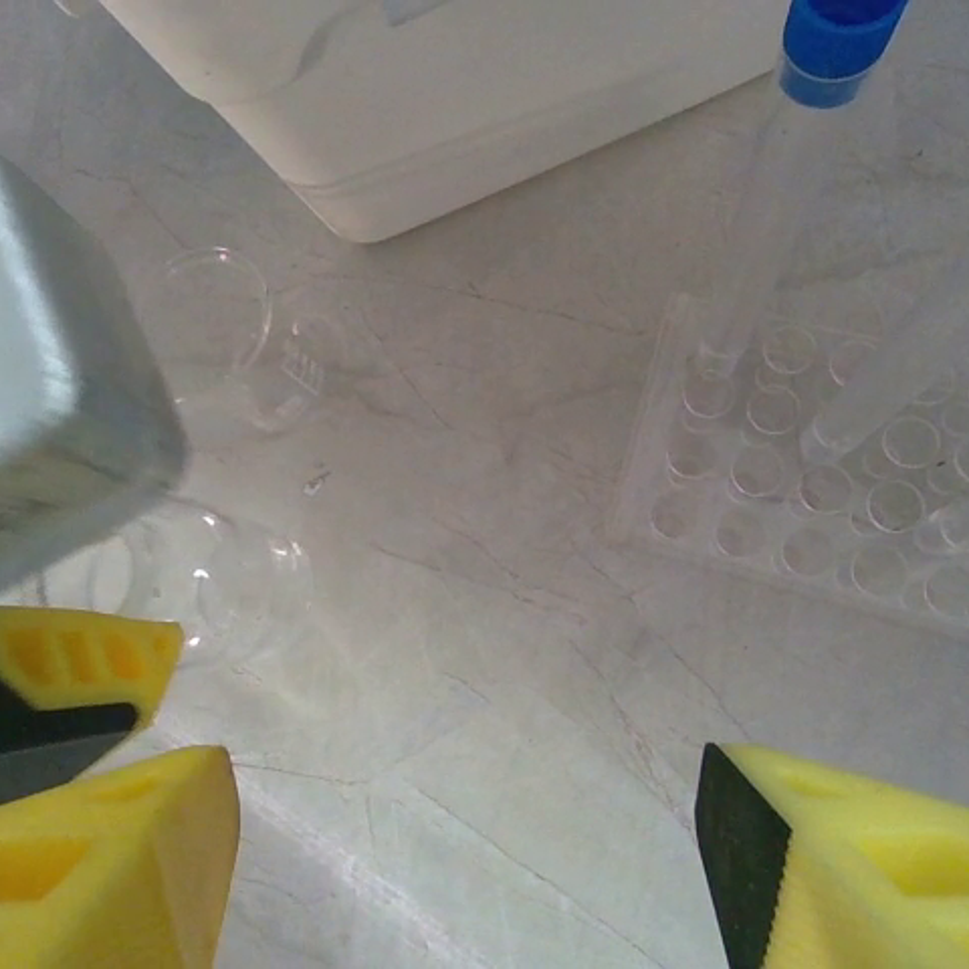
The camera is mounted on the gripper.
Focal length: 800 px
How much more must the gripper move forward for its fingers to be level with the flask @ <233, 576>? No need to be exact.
18 cm
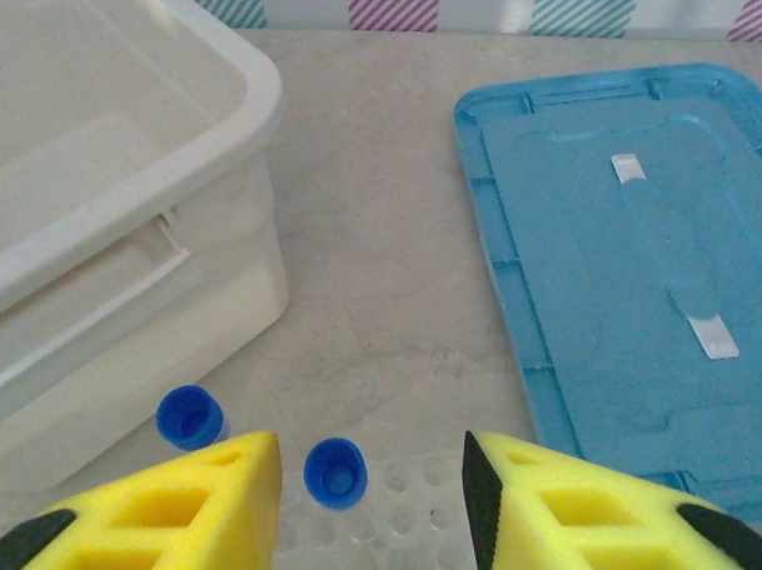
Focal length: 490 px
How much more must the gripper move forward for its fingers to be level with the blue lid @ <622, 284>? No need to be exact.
21 cm
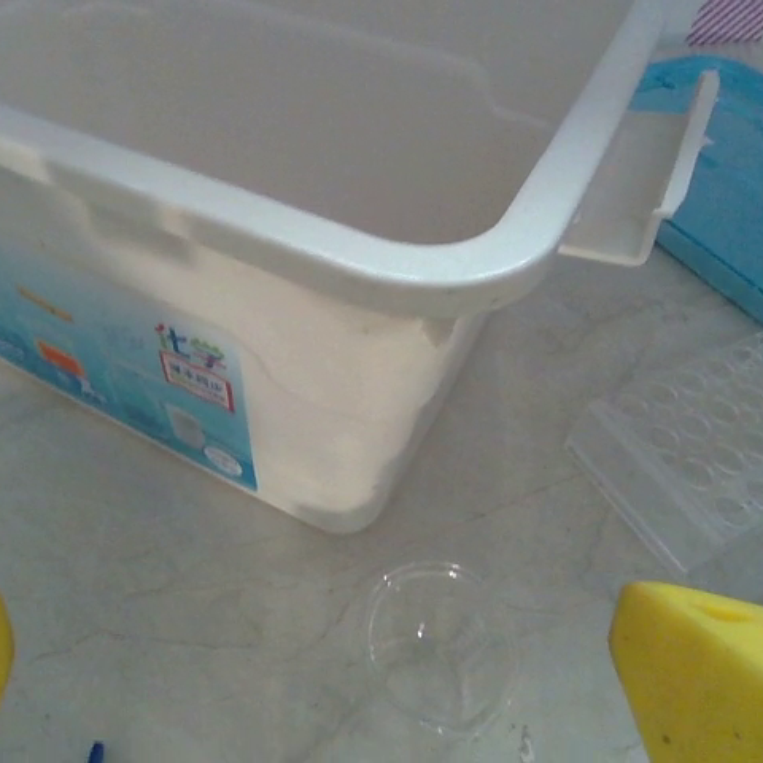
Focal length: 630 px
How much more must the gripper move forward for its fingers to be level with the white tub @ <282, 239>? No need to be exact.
6 cm
